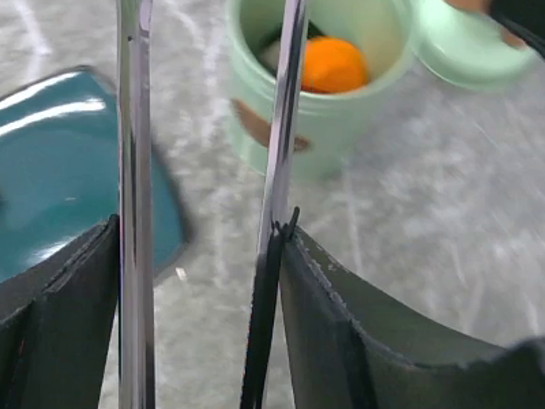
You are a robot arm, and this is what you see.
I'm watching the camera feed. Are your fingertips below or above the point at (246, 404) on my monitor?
above
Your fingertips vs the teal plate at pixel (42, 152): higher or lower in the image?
lower
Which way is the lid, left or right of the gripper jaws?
right
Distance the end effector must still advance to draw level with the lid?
271 mm
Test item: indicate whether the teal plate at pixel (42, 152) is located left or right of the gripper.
left
